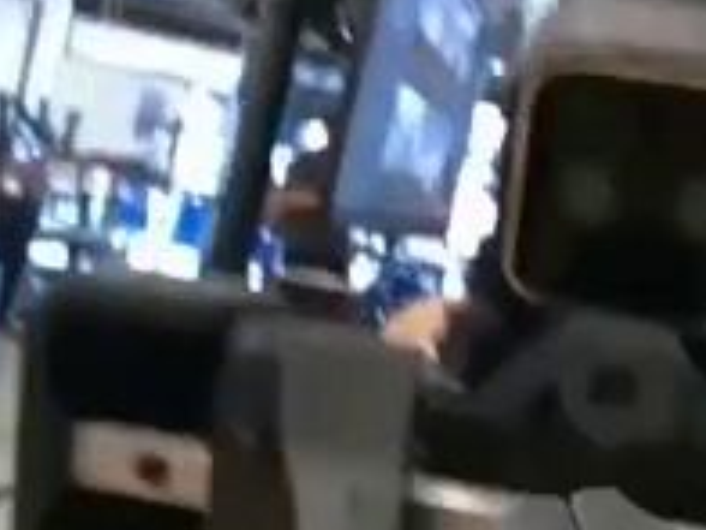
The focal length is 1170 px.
**Question:** From the camera's point of view, which is nearer: the spot at (318, 358) or the spot at (459, 218)?
A: the spot at (459, 218)
B: the spot at (318, 358)
**Answer:** B

**Question:** the depth at the spot at (556, 405)?
A: 9.1 centimeters
B: 18.6 centimeters
**Answer:** B

**Question:** does the spot at (293, 477) sit further than 40 centimeters away from the lens
A: No
B: Yes
**Answer:** A

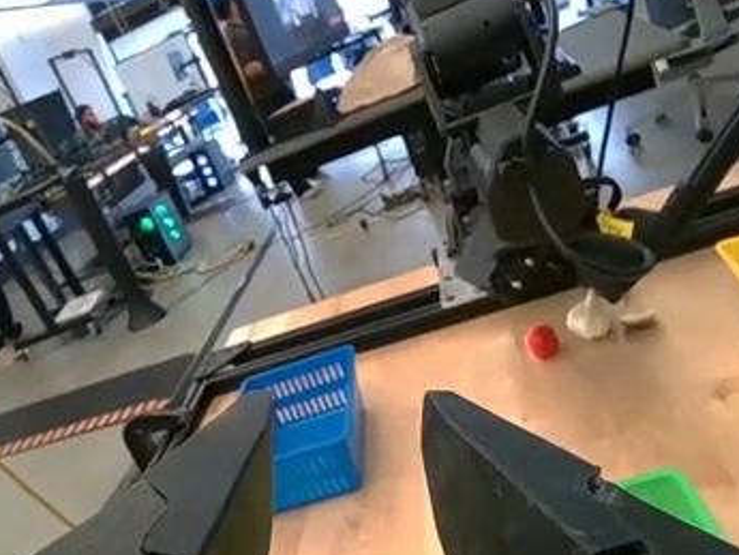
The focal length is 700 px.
**Question:** From the camera's point of view, which is nearer: the spot at (56, 453) or the spot at (50, 279)?
A: the spot at (56, 453)
B: the spot at (50, 279)
**Answer:** A

**Question:** the depth at the spot at (18, 335)?
A: 210.9 centimeters
B: 436.2 centimeters
**Answer:** B

**Question:** does the spot at (31, 442) sit further than 200 centimeters away from the lens
A: No
B: Yes
**Answer:** B

